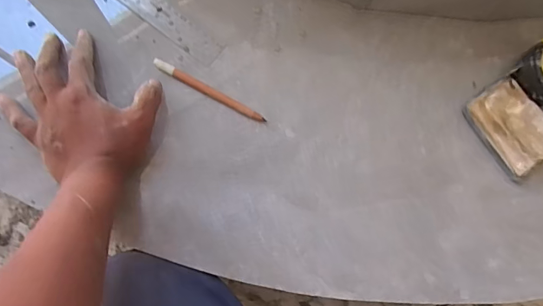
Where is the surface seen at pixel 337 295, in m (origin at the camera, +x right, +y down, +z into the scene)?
(0.070, 0.151, 0.452)

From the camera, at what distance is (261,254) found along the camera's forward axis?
1.486 ft

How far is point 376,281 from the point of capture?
45.8 cm

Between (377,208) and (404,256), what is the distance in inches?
2.35

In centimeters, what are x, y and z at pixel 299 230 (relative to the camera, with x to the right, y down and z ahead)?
(3.0, 8.3, 46.1)

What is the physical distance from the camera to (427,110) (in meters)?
0.50

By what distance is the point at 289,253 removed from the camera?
455 millimetres

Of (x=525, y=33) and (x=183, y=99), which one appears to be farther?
(x=525, y=33)

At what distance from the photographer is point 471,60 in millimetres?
513

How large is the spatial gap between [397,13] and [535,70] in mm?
165

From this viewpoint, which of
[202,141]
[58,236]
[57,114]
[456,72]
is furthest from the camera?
[456,72]

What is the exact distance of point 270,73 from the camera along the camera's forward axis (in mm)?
484

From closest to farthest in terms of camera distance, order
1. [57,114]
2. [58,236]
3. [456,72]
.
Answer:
[58,236]
[57,114]
[456,72]

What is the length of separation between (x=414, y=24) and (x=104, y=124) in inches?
14.22

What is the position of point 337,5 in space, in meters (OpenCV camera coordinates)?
(0.076, -0.169, 0.501)

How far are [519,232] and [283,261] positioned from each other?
0.897ft

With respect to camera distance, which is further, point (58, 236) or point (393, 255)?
point (393, 255)

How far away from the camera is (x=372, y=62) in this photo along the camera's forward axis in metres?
0.50

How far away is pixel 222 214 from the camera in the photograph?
453 millimetres

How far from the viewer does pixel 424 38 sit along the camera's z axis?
0.51 m

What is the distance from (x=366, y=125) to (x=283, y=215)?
13.7cm

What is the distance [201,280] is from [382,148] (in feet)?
0.80

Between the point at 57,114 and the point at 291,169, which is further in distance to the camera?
the point at 291,169
